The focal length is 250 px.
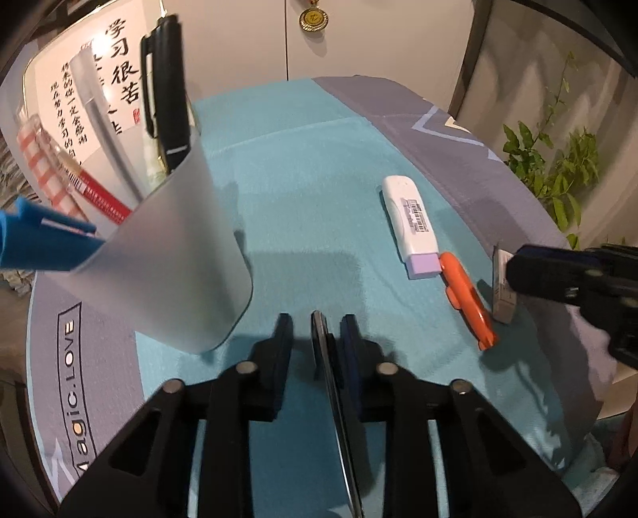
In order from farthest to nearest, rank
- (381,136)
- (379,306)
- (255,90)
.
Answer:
(255,90), (381,136), (379,306)

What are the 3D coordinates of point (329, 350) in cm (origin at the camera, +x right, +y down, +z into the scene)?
(0.4, 4.4, 11.5)

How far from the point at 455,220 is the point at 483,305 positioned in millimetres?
72

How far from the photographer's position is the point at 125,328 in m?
0.12

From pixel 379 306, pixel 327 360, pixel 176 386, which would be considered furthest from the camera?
pixel 379 306

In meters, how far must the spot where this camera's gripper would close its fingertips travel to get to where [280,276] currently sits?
0.04

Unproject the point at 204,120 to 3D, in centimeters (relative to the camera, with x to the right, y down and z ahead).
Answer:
(-14.7, -17.7, 24.9)

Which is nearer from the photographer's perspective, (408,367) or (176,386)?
(176,386)

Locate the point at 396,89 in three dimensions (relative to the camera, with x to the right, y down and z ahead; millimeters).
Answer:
(127, -283, 321)

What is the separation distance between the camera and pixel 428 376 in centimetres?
11.1

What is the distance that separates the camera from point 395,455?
0.04 m

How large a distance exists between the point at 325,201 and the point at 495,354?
15.7cm

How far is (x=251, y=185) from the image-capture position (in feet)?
0.60

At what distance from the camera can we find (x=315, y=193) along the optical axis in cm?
17.8

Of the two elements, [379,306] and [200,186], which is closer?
[200,186]

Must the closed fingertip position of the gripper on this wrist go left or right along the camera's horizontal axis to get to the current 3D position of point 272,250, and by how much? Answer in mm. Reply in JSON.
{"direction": "left", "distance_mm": 30}

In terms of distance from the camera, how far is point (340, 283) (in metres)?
0.14

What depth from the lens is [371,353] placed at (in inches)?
3.47

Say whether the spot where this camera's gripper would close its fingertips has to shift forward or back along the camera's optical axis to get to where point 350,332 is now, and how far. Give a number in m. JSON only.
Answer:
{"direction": "back", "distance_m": 0.028}

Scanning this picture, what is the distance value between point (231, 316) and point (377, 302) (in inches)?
3.16

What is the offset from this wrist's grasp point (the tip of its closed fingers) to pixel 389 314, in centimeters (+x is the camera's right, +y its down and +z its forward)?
(3.9, -0.4, 0.0)

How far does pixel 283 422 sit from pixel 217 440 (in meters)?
0.06

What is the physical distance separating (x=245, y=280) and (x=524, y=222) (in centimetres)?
25.0

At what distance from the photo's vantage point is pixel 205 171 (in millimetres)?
68

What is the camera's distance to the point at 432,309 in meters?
0.13

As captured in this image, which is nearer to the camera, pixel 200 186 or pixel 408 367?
pixel 200 186

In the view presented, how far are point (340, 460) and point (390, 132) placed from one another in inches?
11.22
